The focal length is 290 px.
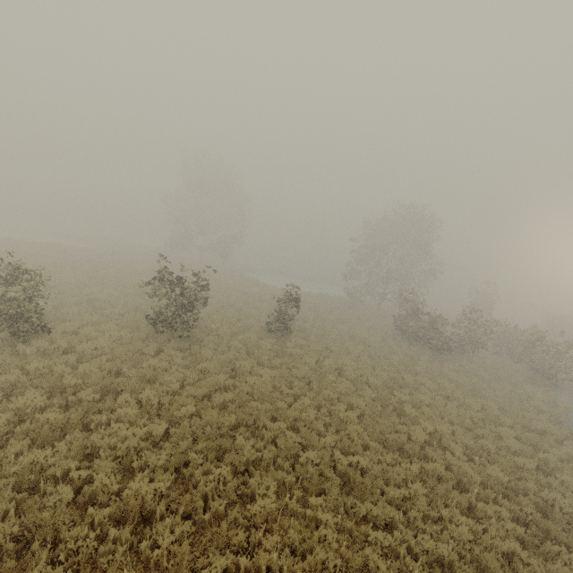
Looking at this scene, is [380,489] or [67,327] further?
[67,327]

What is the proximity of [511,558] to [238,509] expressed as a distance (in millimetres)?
6213

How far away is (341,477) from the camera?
25.1ft

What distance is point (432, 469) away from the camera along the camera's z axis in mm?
8234

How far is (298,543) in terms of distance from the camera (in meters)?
5.46

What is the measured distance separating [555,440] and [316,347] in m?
11.3

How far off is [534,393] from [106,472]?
22769mm

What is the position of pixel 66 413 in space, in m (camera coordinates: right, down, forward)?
(-5.71, 3.29, 7.44)

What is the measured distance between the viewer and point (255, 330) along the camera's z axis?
57.5ft

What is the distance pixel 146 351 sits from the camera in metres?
11.8

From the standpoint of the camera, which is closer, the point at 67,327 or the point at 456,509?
the point at 456,509

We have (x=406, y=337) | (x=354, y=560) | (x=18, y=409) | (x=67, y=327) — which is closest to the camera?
(x=354, y=560)

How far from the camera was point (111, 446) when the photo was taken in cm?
686

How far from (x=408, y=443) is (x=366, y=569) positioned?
5.38 meters

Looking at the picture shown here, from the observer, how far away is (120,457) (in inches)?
270

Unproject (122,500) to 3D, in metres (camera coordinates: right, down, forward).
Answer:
(-3.19, 4.17, 5.57)

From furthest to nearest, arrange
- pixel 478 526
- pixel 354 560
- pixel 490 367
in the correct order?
pixel 490 367 > pixel 478 526 > pixel 354 560

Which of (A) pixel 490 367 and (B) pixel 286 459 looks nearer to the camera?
(B) pixel 286 459
